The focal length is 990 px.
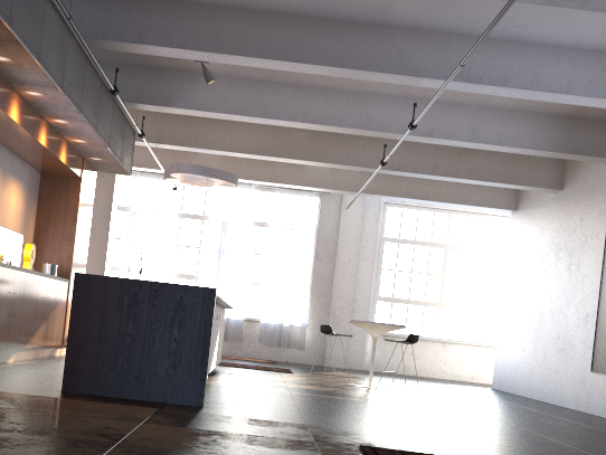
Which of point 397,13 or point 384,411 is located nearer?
point 384,411

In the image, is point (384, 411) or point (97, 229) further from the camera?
point (97, 229)

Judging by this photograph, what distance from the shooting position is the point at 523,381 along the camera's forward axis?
17.2m

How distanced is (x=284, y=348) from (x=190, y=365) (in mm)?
13769

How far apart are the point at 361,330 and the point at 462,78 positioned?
11.7 meters

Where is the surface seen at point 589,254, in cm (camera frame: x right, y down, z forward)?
(420, 40, 1462)

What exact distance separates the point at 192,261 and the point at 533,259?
25.3ft

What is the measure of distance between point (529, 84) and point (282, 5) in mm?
2708

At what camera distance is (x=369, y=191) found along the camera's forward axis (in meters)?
19.2

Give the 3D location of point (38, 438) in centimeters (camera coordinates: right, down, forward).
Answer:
(-134, 107, 491)

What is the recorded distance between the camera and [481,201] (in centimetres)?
1927

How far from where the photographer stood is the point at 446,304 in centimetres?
2208

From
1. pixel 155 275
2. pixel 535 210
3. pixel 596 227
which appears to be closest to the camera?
pixel 596 227

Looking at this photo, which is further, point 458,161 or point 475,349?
point 475,349

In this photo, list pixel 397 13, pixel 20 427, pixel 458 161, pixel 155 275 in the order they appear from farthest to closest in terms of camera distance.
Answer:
1. pixel 155 275
2. pixel 458 161
3. pixel 397 13
4. pixel 20 427

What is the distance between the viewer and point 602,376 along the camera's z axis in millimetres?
13379

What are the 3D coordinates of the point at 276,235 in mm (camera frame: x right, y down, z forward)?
(-580, 180, 21789)

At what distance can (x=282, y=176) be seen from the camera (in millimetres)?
19143

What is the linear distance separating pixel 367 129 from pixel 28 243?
476 centimetres

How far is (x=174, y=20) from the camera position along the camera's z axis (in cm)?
1051

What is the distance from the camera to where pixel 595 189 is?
14792mm

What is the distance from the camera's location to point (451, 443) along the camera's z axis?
7120mm

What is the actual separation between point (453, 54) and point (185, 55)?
9.27 ft
